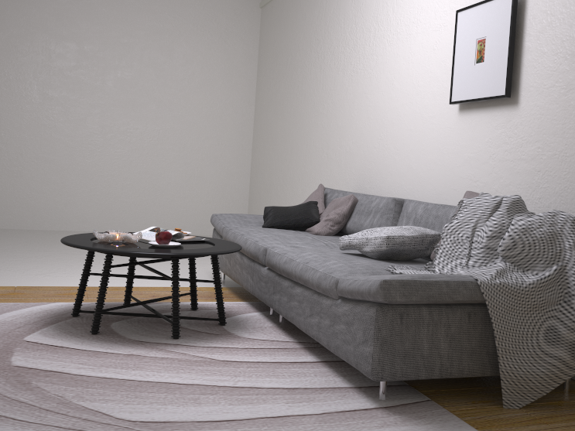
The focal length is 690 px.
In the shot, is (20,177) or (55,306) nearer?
(55,306)

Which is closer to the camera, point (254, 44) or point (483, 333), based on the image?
point (483, 333)

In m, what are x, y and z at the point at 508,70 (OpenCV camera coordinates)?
(1.18, -0.77, 3.60)

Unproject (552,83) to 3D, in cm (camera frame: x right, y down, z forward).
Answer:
(133, -66, 336)

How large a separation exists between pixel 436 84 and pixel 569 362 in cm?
228

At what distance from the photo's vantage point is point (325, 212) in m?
4.96

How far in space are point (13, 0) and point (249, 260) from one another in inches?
207

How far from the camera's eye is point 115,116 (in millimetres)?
8222

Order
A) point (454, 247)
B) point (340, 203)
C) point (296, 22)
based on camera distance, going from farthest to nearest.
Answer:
point (296, 22), point (340, 203), point (454, 247)

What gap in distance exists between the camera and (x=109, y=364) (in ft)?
9.61

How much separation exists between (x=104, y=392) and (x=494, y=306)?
151 centimetres

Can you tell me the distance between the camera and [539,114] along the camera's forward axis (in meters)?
3.44

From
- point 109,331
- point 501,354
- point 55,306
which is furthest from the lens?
point 55,306

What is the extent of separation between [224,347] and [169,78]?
568 centimetres

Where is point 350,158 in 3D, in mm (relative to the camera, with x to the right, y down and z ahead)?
(529, -483, 5748)

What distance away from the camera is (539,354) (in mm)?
2693

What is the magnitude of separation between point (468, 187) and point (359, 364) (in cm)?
174

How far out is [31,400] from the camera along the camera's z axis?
2463 millimetres

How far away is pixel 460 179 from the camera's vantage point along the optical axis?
4133mm

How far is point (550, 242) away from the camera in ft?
9.26

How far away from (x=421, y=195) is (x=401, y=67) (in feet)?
3.30

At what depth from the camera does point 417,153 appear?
15.2 ft

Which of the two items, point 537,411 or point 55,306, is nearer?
point 537,411
